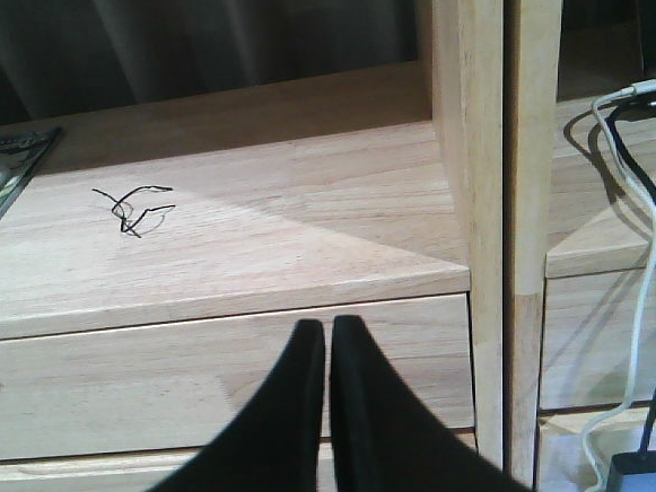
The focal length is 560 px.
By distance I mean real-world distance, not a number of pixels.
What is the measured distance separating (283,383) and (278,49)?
612 millimetres

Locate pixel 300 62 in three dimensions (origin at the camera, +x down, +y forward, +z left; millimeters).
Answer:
(-219, 656, 32)

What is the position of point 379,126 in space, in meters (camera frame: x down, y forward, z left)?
(-0.101, 0.466, -0.044)

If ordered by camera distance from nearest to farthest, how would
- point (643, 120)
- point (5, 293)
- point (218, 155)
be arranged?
point (5, 293)
point (643, 120)
point (218, 155)

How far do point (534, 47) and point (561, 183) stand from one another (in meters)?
0.152

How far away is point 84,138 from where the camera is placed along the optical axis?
0.560 m

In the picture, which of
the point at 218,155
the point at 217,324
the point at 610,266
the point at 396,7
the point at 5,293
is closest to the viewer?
the point at 610,266

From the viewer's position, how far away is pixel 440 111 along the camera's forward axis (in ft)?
1.215

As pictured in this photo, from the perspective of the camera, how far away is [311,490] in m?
0.064

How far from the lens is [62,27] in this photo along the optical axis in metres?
0.633

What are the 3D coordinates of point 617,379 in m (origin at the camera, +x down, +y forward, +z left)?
(0.089, 0.381, -0.193)

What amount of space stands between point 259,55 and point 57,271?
0.375m

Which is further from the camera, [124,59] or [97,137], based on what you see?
[124,59]

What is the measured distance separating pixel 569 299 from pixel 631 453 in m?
0.146

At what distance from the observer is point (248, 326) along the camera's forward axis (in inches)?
13.66

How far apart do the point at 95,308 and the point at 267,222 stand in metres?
0.120

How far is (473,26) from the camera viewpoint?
0.223 m

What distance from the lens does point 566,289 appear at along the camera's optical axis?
1.080 feet

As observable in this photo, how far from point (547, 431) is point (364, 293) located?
0.199 metres

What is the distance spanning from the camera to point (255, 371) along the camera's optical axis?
1.233 ft

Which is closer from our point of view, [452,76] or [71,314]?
[452,76]

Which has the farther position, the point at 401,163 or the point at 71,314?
the point at 401,163

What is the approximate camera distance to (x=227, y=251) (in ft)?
1.202
